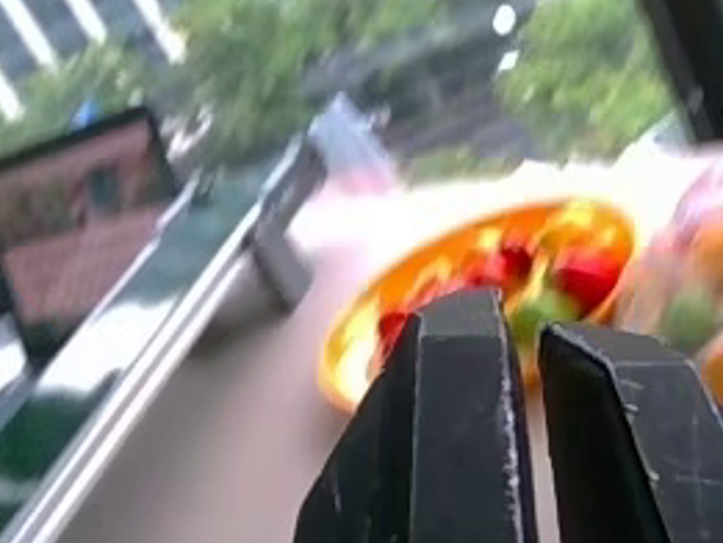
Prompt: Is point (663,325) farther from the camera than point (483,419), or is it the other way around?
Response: point (663,325)

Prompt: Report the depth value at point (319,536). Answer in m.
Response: 0.072 meters

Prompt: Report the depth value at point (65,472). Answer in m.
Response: 0.607 meters

